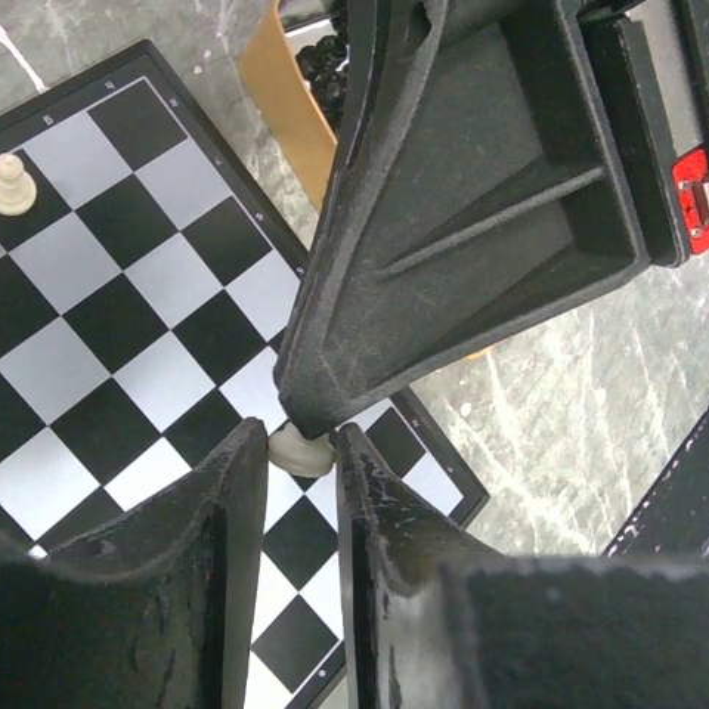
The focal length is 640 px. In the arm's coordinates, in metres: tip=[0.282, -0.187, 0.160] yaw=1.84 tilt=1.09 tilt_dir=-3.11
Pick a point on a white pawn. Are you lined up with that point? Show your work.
White pawn: pixel (9, 191)
Where the gripper would land if lowered straight down: (301, 433)
Gap right in the image: about -0.073 m
Gap up in the image: about 0.093 m
Image right, in the arm's axes = (cos(yaw), sin(yaw)) = (cos(1.84), sin(1.84)) = (-0.266, 0.964)
Image up, in the arm's axes = (-sin(yaw), cos(yaw)) = (-0.964, -0.266)
Move = gap right * image right + gap up * image up = -0.073 * (-0.266, 0.964) + 0.093 * (-0.964, -0.266) = (-0.070, -0.095) m
New position = tip + move = (0.282, -0.187) + (-0.070, -0.095) = (0.212, -0.282) m
Distance to move = sqrt((-0.070)^2 + (-0.095)^2) = 0.118 m
Lined up (within 0.02 m)? 0.118 >= 0.02, so no
